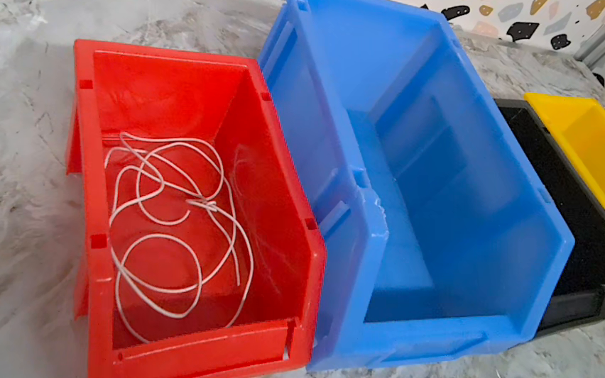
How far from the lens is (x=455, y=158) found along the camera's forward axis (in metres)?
0.38

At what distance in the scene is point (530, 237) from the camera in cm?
32.0

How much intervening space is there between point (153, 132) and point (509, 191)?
248 millimetres

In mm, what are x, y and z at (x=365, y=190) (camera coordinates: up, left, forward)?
(0, -31, 246)

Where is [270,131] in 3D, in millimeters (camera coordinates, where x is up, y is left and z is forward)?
(34, 20, 290)

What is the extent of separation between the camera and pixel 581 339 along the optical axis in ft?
1.44

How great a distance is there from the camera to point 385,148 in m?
0.45

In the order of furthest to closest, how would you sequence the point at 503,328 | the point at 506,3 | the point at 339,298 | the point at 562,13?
the point at 562,13
the point at 506,3
the point at 503,328
the point at 339,298

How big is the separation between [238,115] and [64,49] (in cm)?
15.3

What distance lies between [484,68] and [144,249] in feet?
1.69

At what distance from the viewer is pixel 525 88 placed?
0.66m

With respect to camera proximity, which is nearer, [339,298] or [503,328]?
[339,298]

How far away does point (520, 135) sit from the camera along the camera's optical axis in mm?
453

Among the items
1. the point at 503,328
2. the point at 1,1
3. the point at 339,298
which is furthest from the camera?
the point at 1,1

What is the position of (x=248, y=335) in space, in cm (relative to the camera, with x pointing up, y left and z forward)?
(-7.0, 2.9, 25.5)

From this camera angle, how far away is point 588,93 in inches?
29.06

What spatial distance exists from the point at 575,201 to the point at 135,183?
0.35 metres

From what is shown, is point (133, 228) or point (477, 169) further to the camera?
point (477, 169)

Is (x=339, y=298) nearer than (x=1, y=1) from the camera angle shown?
Yes

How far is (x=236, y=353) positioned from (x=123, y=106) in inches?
6.36

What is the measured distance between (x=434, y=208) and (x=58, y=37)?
0.32 meters

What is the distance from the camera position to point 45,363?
9.60 inches

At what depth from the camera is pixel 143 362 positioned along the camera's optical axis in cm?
22.6
